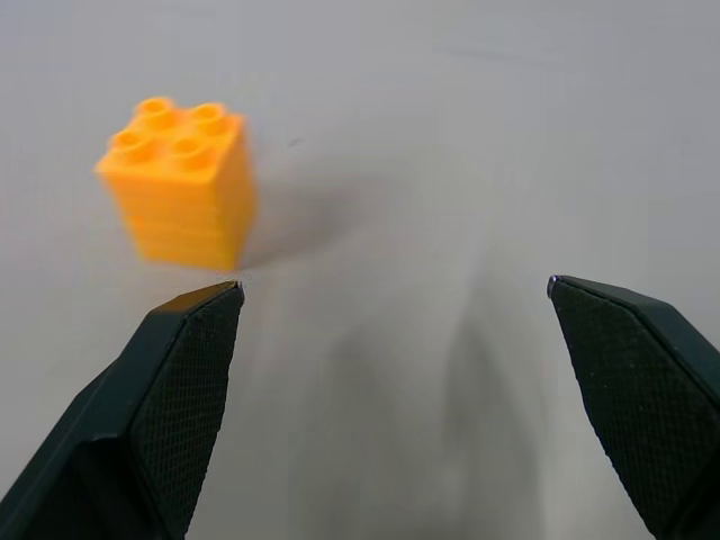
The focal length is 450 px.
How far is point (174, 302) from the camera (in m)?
0.082
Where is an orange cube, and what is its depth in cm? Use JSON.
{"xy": [179, 179], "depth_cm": 11.8}
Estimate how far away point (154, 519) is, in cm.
6.0
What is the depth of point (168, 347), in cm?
6.6
